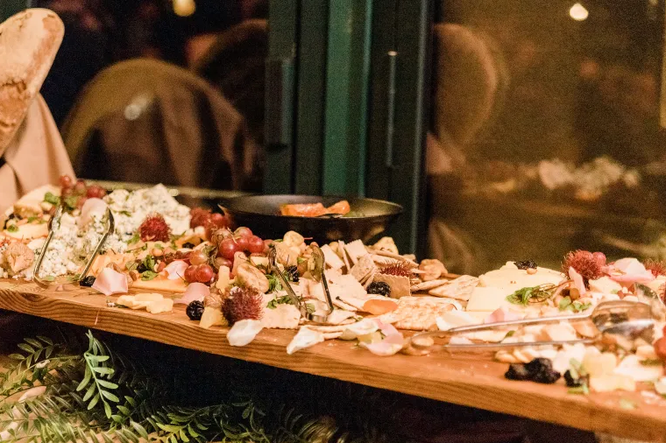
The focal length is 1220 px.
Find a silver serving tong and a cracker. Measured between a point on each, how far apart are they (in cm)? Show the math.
Silver serving tong: at (598, 315), depth ~ 115.1 cm
Cracker: at (416, 312), depth ~ 126.0 cm
Difference across the image ~ 16.0 cm
Depth difference = 126.0 - 115.1 = 10.9 cm
Straight-line distance = sqrt(difference across the image**2 + depth difference**2) = sqrt(16.0**2 + 10.9**2) = 19.4 cm
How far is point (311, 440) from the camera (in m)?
1.280
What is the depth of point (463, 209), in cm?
172.6
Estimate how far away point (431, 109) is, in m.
1.746
